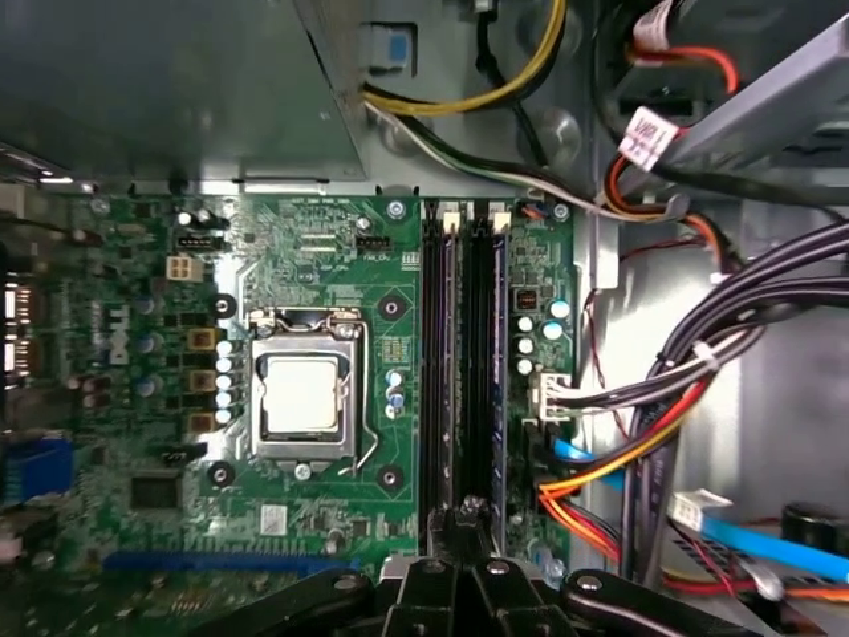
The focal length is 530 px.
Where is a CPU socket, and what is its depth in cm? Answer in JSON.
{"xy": [308, 351], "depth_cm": 22.8}
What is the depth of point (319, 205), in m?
0.234
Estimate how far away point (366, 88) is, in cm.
22.1
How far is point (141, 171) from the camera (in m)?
0.231
